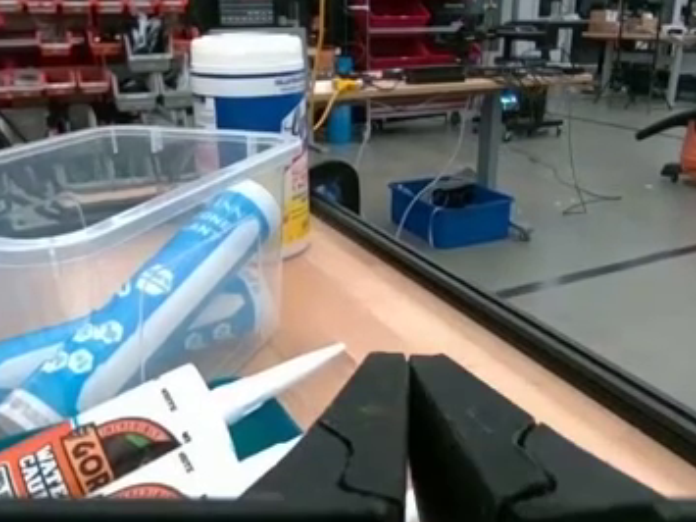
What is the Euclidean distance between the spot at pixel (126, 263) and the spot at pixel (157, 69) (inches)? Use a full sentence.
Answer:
The distance of the spot at pixel (126, 263) from the spot at pixel (157, 69) is about 78.8 inches.
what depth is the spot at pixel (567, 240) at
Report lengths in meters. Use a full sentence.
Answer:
In this image, the depth of the spot at pixel (567, 240) is roughly 2.925 meters.
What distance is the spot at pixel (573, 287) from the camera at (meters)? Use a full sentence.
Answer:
The distance from the camera to the spot at pixel (573, 287) is 2.464 meters.
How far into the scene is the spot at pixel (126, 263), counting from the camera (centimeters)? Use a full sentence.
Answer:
The camera is separated from the spot at pixel (126, 263) by 32.0 centimeters.
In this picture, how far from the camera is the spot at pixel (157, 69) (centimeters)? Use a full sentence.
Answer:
The spot at pixel (157, 69) lies at roughly 213.8 centimeters from the camera.
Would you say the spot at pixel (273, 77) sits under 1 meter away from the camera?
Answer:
yes
